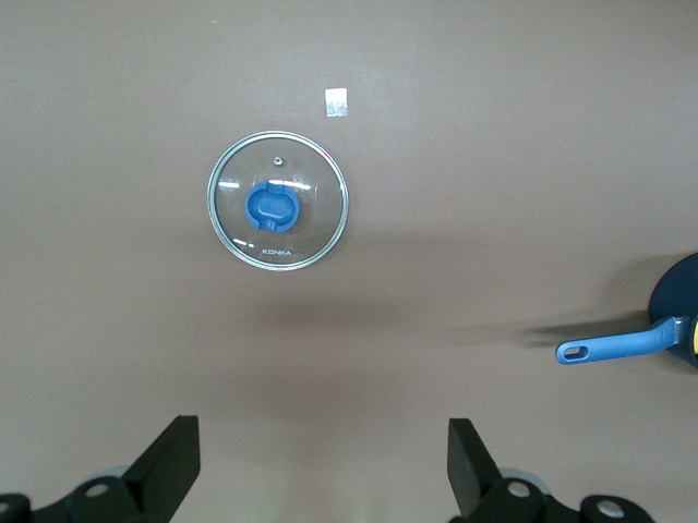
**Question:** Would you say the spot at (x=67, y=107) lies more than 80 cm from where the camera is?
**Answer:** No.

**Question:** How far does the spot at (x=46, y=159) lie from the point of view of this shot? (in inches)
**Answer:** Somewhere near 19.7 in.

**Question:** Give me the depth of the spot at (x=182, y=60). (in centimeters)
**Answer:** That's 47.8 cm.

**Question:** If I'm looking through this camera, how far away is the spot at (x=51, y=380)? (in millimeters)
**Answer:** Somewhere near 575 mm.

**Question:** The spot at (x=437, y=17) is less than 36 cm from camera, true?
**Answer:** No.

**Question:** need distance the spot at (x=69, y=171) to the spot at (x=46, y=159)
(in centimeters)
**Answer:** Looks like 2.8 cm.

